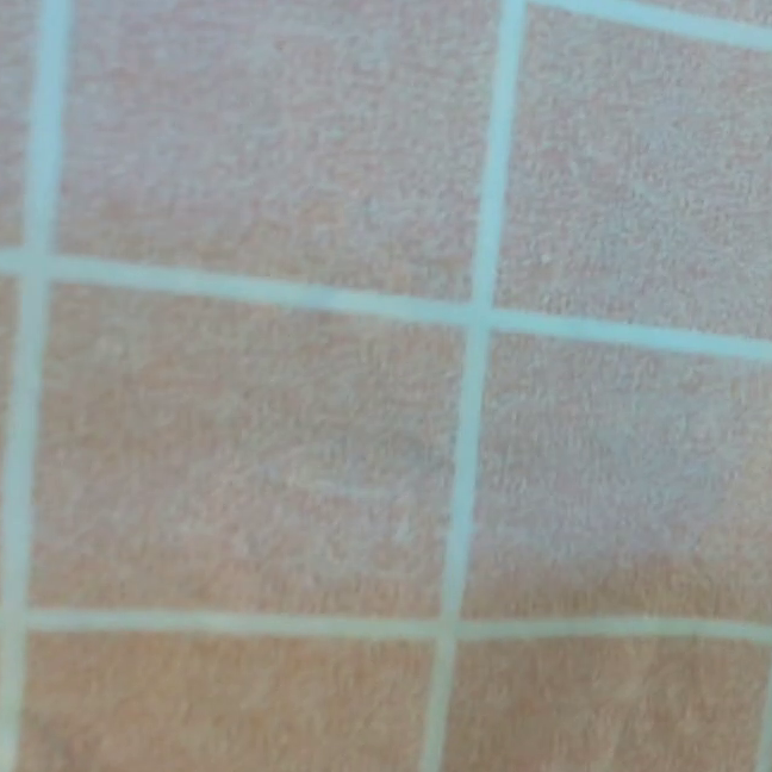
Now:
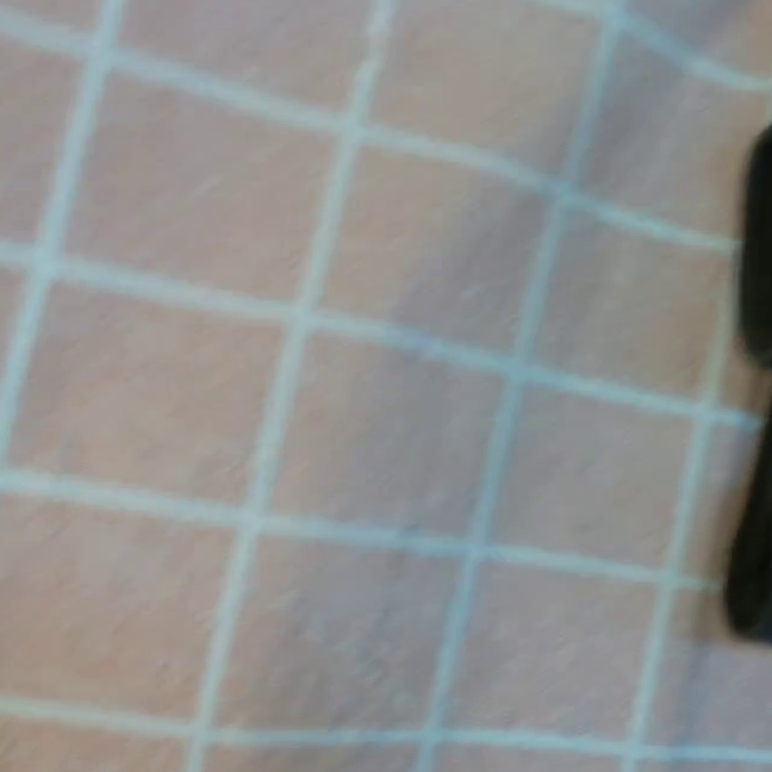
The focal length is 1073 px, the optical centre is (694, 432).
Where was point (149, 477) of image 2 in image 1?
out of view
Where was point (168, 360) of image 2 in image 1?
out of view
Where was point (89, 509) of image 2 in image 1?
out of view
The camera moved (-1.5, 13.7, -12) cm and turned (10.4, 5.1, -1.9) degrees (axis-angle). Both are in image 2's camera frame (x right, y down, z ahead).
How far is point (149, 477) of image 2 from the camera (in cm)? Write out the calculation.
Match in image 1: out of view, so can't triangulate
Depth ≈ 21.1 cm
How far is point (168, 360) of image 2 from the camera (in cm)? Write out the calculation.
Match in image 1: out of view, so can't triangulate
Depth ≈ 21.1 cm
